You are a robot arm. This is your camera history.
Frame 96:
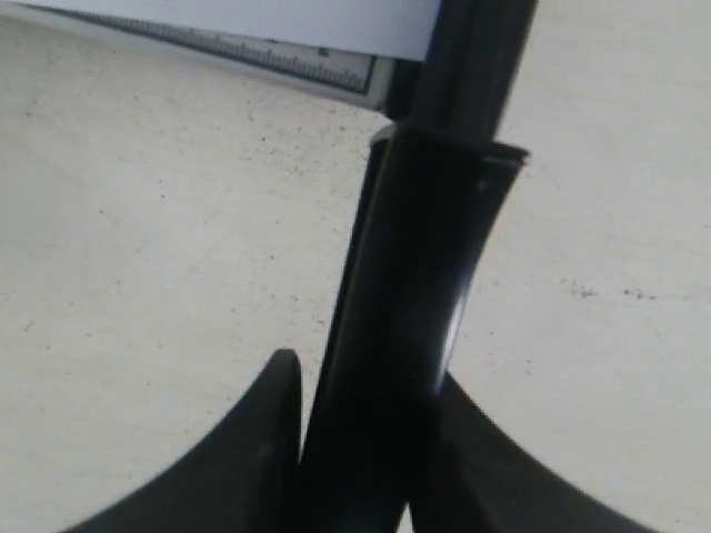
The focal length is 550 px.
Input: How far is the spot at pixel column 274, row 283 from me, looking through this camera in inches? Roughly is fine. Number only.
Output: 6
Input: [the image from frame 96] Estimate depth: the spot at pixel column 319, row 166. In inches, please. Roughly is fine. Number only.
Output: 6
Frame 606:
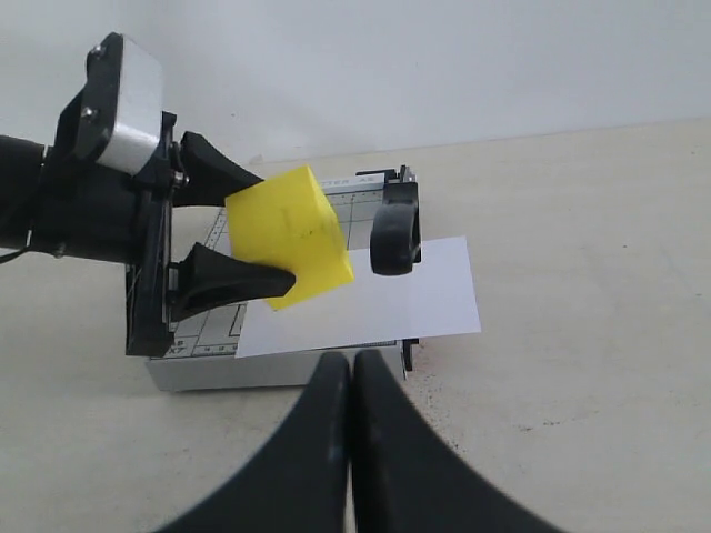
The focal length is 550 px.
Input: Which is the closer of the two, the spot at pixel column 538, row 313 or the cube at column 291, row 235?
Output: cube at column 291, row 235
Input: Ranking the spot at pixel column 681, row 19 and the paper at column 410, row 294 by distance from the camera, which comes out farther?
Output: spot at pixel column 681, row 19
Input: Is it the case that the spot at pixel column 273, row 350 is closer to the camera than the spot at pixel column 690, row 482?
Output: Nope
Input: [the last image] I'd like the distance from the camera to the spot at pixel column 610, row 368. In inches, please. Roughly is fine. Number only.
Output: 14
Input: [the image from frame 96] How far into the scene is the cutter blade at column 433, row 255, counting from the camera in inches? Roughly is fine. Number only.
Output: 3
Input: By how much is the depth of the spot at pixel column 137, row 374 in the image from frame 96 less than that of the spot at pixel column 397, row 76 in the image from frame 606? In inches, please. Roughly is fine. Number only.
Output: 17
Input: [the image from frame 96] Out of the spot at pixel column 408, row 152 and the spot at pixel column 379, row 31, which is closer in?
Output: spot at pixel column 408, row 152
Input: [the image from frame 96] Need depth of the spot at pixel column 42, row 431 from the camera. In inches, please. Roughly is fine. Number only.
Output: 7
